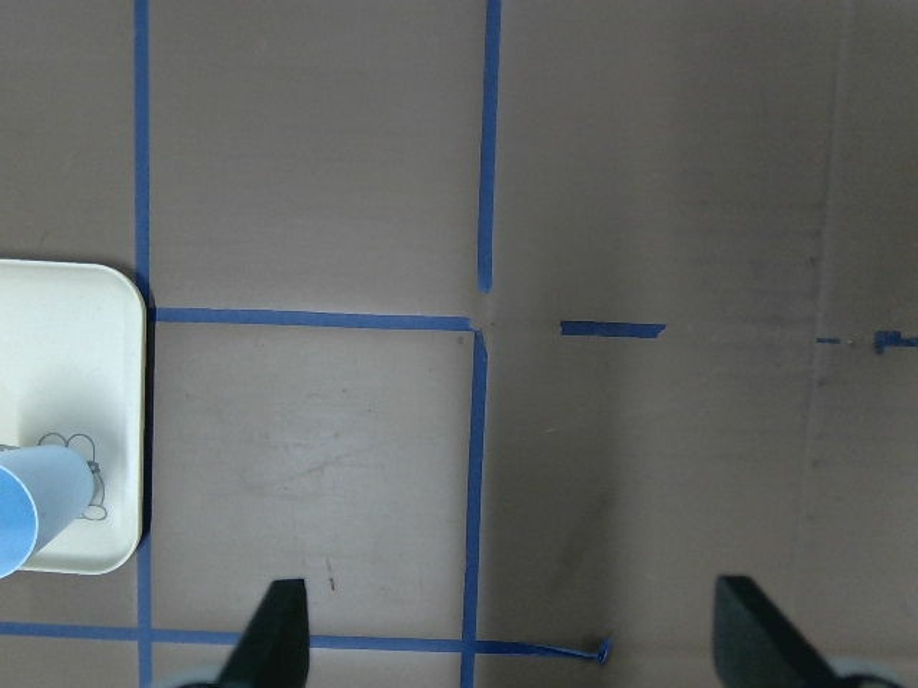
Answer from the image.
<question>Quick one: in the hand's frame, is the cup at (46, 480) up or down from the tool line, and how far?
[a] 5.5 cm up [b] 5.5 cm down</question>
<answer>b</answer>
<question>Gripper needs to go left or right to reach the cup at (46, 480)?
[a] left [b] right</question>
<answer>a</answer>
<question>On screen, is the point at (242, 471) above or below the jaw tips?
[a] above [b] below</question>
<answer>a</answer>
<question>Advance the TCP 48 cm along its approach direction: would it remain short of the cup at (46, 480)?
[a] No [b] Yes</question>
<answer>a</answer>
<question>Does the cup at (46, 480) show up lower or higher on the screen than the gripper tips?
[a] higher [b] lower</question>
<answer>a</answer>
